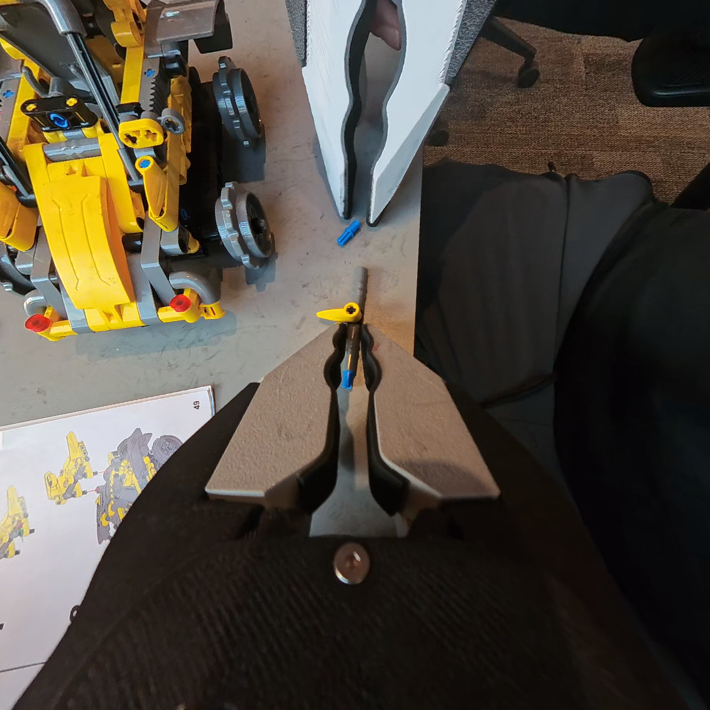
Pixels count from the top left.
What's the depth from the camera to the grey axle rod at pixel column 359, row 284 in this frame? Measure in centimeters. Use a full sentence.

Seen from the camera, the grey axle rod at pixel column 359, row 284 lies at a depth of 15.9 centimetres.

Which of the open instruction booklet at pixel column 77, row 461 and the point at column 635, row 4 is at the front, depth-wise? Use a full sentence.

When the open instruction booklet at pixel column 77, row 461 and the point at column 635, row 4 are compared by distance to the camera, the closer is the open instruction booklet at pixel column 77, row 461.

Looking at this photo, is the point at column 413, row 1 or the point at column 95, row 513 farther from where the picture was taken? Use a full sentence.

Ranking the point at column 413, row 1 and the point at column 95, row 513 by depth, the farther comes out as the point at column 95, row 513.

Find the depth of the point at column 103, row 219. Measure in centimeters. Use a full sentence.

Relative to the camera, the point at column 103, row 219 sits at a depth of 12.0 centimetres.

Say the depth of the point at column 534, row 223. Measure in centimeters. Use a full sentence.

The z-distance from the camera to the point at column 534, row 223 is 26.1 centimetres.

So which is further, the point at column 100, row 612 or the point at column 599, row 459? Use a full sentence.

Between the point at column 100, row 612 and the point at column 599, row 459, the more distant from the lens is the point at column 599, row 459.

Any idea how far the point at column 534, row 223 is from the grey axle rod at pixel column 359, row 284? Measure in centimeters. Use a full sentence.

The distance from the point at column 534, row 223 to the grey axle rod at pixel column 359, row 284 is 20.1 centimetres.

